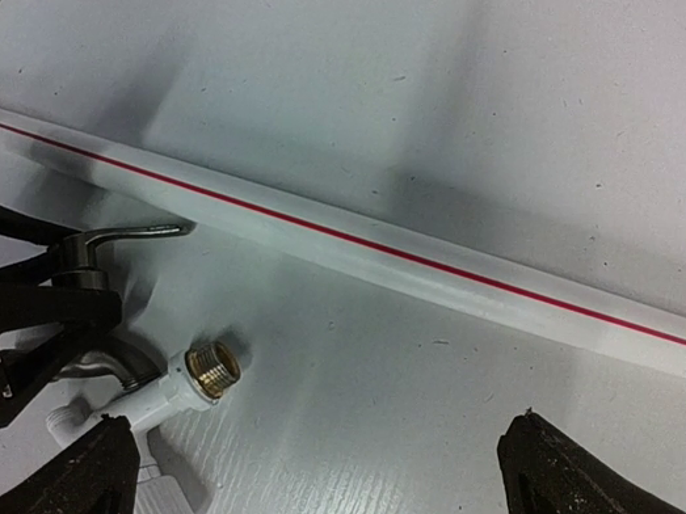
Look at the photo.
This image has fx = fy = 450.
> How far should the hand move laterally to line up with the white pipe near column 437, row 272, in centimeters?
I'd say 4.2 centimetres to the right.
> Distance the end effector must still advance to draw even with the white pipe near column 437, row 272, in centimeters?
7.7 centimetres along the approach axis.
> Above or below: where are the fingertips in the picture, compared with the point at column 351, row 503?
The fingertips appear above the point at column 351, row 503 in the picture.
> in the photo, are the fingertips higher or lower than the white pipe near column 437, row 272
The fingertips are lower in the photo.
